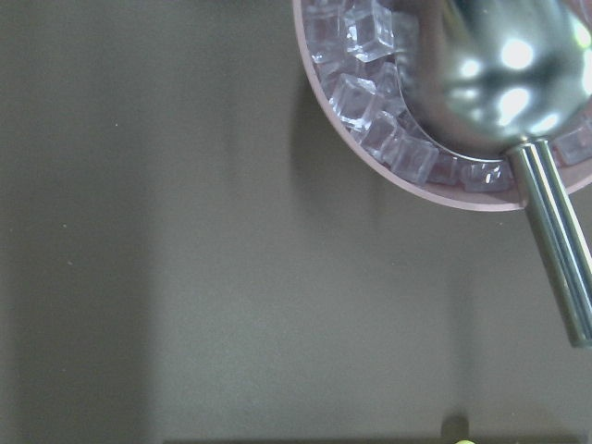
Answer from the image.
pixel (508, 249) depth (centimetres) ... 31.8
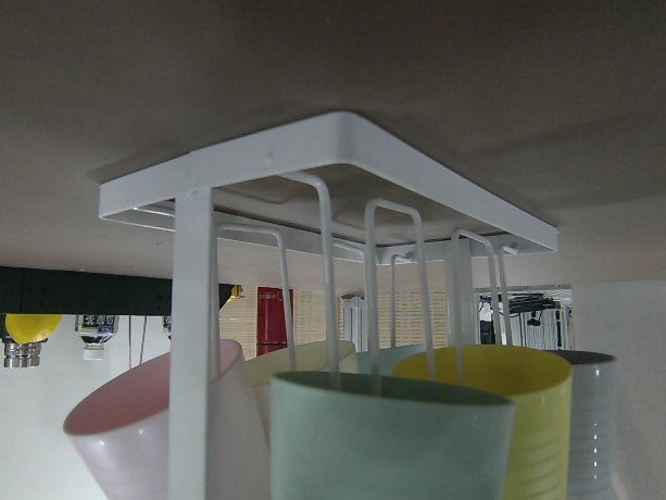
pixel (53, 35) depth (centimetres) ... 10.2
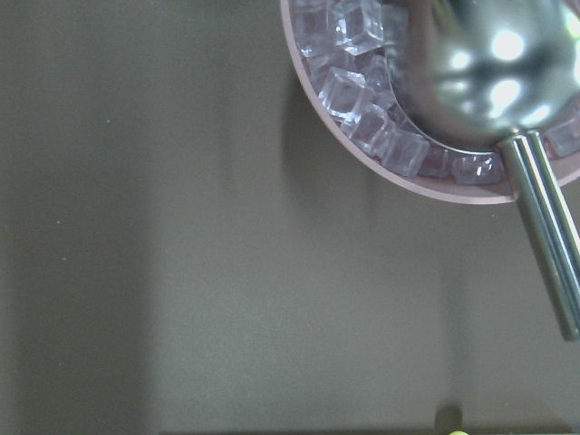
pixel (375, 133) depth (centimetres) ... 22.7
